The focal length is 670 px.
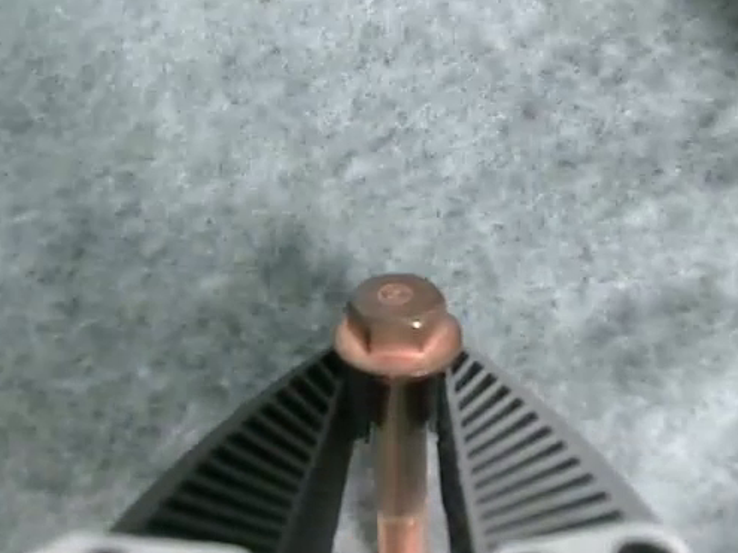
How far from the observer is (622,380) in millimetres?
158

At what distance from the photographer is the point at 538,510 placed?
0.08m

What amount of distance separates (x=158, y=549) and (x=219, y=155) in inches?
4.83

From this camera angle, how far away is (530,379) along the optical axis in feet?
0.53

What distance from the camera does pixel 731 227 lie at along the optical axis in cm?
15.7

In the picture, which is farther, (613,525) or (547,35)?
(547,35)

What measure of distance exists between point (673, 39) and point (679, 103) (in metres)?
0.02

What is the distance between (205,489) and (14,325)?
0.12 meters

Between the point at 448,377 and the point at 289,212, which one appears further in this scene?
the point at 289,212

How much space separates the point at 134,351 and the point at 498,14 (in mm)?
130

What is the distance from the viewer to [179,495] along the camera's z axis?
3.64 inches

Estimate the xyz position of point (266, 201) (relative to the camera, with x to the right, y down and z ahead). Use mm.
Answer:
(-27, -20, 179)

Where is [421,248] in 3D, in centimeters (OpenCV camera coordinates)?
(1.3, -0.7, 17.0)

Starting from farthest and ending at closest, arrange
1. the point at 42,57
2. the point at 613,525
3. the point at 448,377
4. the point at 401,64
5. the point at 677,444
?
the point at 42,57 > the point at 401,64 > the point at 677,444 > the point at 448,377 > the point at 613,525

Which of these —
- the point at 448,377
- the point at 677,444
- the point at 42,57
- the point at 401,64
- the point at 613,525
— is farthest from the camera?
the point at 42,57

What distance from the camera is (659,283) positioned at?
0.16 metres

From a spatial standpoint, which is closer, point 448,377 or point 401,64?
point 448,377

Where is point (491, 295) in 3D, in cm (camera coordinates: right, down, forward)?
(3.0, 0.5, 16.6)

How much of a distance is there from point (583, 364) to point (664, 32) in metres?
0.09

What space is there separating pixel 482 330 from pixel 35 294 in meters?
0.12

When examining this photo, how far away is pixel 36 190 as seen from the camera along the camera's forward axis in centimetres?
19.2

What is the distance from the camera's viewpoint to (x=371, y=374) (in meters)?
0.11

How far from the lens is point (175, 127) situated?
186mm
